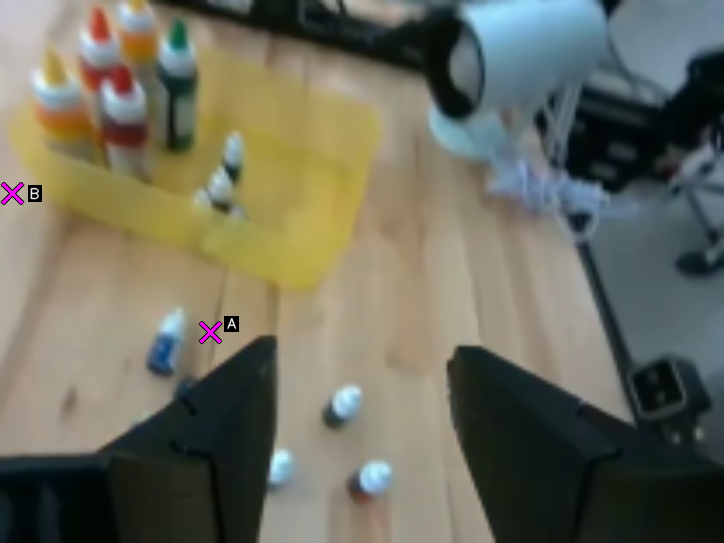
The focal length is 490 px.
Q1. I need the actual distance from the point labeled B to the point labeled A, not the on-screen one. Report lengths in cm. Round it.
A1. 19 centimetres

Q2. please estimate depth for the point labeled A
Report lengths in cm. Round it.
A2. 35 centimetres

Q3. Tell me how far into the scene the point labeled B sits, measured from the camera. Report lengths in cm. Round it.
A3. 36 centimetres

